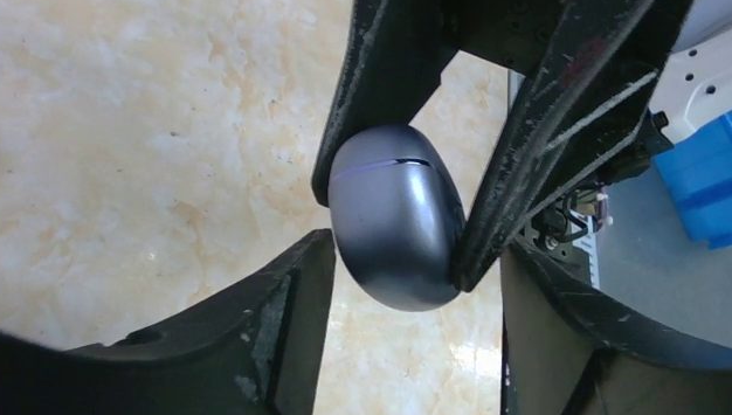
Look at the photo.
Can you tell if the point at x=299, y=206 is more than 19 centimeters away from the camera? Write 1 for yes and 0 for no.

1

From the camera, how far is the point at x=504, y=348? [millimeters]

434

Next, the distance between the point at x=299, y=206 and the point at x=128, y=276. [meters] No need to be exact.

0.12

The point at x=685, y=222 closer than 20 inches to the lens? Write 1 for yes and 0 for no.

0

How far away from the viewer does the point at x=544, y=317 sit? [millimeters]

93

